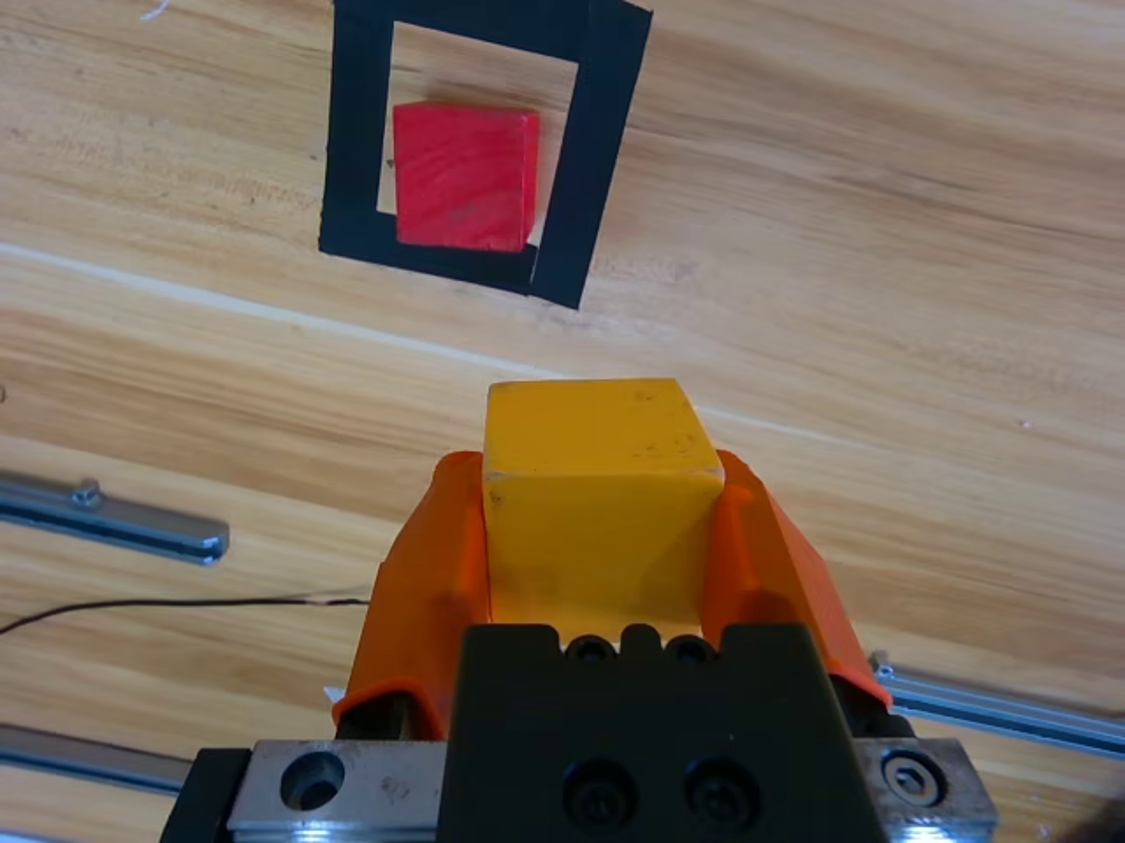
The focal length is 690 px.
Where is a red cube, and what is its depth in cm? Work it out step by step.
Position in the image: (463, 158)
Edge pixels: (459, 247), (467, 108)
Size in pixels = sqrt((467 - 459)**2 + (247 - 108)**2) = 139 px
Physical size ~ 4.0 cm
Distance = focal length * physical size / size in pixels = 690 * 4.0 / 139 = 19.9 cm
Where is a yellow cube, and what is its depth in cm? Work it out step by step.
Position in the image: (603, 469)
Edge pixels: (486, 510), (711, 510)
Size in pixels = 711 - 486 = 225 px
Physical size ~ 4.0 cm
Distance = focal length * physical size / size in pixels = 690 * 4.0 / 225 = 12.3 cm
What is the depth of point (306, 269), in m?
0.266
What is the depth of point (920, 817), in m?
0.072
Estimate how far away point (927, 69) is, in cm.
22.1
